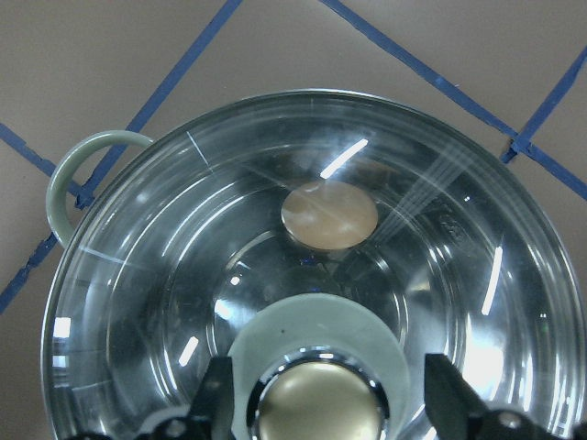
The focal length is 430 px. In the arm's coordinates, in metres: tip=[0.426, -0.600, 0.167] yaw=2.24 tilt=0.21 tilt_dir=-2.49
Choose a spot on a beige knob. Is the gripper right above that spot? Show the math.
Beige knob: at (318, 401)
Going straight down, the gripper lands at: (326, 373)
Error right in the image: about -0.004 m
Error up in the image: about -0.002 m
Image right, in the arm's axes = (cos(yaw), sin(yaw)) = (cos(2.24), sin(2.24)) = (-0.620, 0.784)
Image up, in the arm's axes = (-sin(yaw), cos(yaw)) = (-0.784, -0.620)
Move = error right * image right + error up * image up = -0.004 * (-0.620, 0.784) + (-0.002) * (-0.784, -0.620) = (0.004, -0.002) m
New position = tip + move = (0.426, -0.600) + (0.004, -0.002) = (0.430, -0.602) m
Length of the move = sqrt(0.004^2 + (-0.002)^2) = 0.004 m
Lined up (within 0.02 m)? 0.004 < 0.02, so yes
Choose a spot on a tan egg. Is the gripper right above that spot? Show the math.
Tan egg: at (328, 214)
Going straight down, the gripper lands at: (326, 373)
Error right in the image: about 0.009 m
Error up in the image: about 0.068 m
Image right, in the arm's axes = (cos(yaw), sin(yaw)) = (cos(2.24), sin(2.24)) = (-0.620, 0.784)
Image up, in the arm's axes = (-sin(yaw), cos(yaw)) = (-0.784, -0.620)
Move = error right * image right + error up * image up = 0.009 * (-0.620, 0.784) + 0.068 * (-0.784, -0.620) = (-0.059, -0.035) m
New position = tip + move = (0.426, -0.600) + (-0.059, -0.035) = (0.367, -0.635) m
Length of the move = sqrt((-0.059)^2 + (-0.035)^2) = 0.069 m
Lined up (within 0.02 m)? 0.069 >= 0.02, so no
